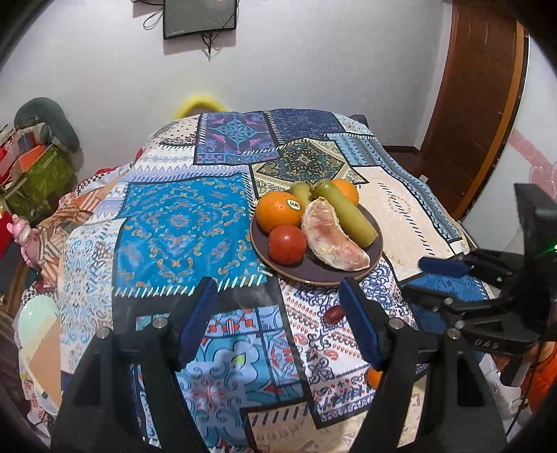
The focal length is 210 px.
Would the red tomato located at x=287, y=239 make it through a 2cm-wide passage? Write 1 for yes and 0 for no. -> 0
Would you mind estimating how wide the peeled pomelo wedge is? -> Around 4.5cm across.
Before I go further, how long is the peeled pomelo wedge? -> Looks like 9.9cm.
